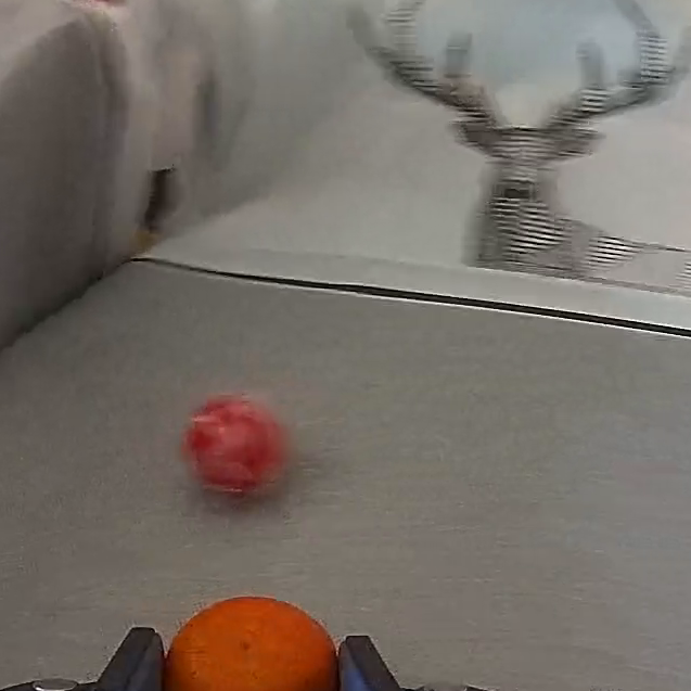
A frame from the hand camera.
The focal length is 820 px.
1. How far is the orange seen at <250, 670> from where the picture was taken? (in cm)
approx. 12.6 cm
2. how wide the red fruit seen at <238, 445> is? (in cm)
approx. 2.9 cm
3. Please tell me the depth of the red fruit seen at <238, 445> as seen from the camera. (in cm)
approx. 24.2 cm
